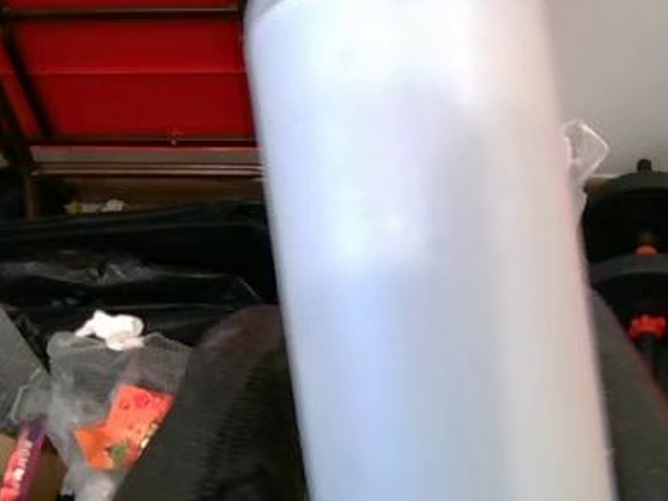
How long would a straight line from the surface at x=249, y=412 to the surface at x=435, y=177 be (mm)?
31 mm

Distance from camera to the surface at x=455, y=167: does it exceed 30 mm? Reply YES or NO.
YES

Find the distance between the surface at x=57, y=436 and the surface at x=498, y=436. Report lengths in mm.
788 mm

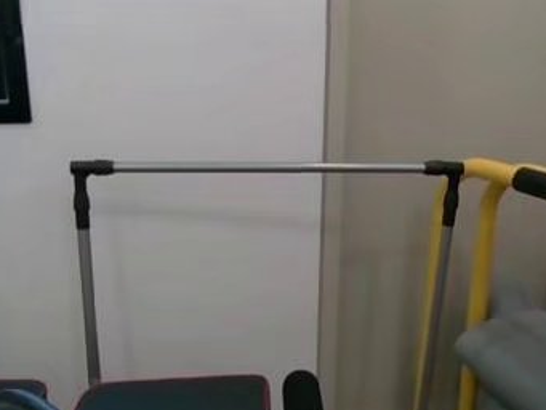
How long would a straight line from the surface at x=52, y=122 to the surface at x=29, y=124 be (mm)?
38 mm

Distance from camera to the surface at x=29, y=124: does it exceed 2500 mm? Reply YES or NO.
NO

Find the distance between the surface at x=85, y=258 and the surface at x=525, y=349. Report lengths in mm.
819 mm

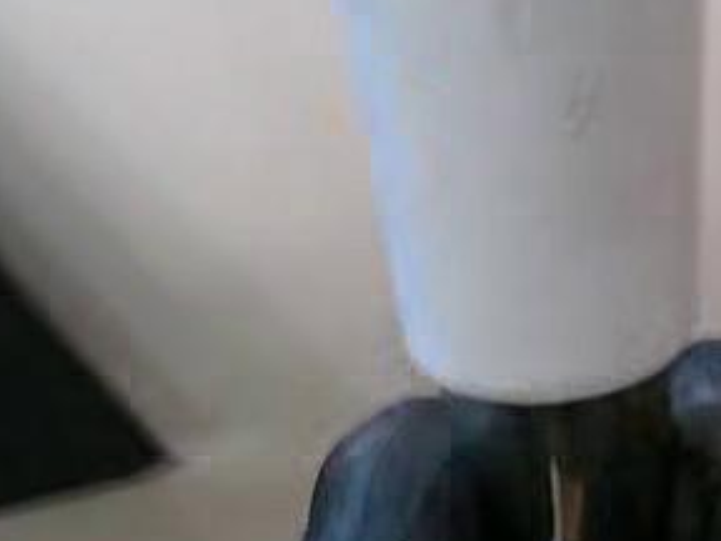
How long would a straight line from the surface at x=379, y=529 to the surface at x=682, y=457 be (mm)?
24 mm

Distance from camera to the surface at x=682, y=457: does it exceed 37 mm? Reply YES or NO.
YES

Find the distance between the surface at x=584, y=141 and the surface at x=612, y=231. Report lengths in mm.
7 mm

